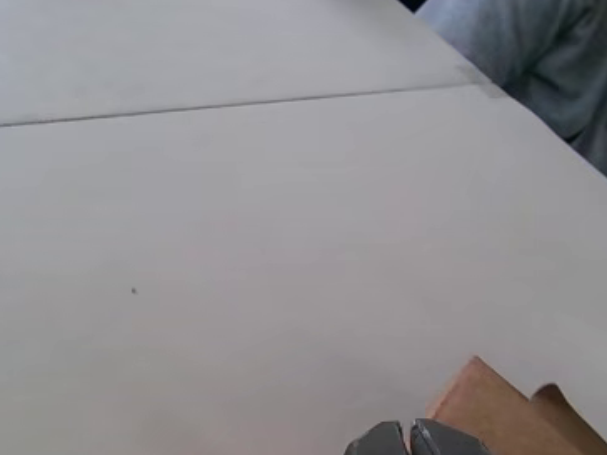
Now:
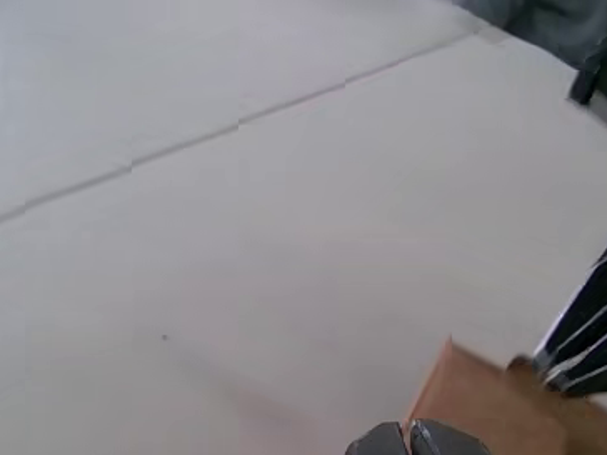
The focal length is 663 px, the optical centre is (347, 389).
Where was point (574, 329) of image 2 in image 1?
moved
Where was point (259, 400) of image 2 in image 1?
[221, 373]
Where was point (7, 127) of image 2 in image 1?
out of view
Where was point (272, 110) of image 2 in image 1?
[276, 100]
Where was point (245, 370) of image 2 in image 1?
[211, 340]
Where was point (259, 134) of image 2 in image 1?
[260, 118]
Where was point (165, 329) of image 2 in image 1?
[134, 281]
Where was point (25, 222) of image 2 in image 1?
[1, 141]
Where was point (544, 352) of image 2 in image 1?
moved
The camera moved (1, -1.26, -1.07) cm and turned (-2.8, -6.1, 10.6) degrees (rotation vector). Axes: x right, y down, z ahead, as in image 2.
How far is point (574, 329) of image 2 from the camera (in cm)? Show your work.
Match in image 1: it moved, so can't triangulate
Estimated depth ≈ 11.5 cm
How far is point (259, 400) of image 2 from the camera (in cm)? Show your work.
Match in image 1: (221, 373)
Lens distortion: small
Without the rotation = (221, 373) rotated by (2.8, 6.1, -10.6) degrees = (289, 358)
Disparity in y = 358 − 400 = -42 px
Pixels from centre = 358 − 389 = -31 px
Depth = (focal length × move down − pixels from centre × move ahead) / disparity = (663 × (-1.26) − (-31) × (-1.07)) / (-42) = (-835.38 − 33.17) / (-42) = -868.55 / (-42) = 20.7 cm
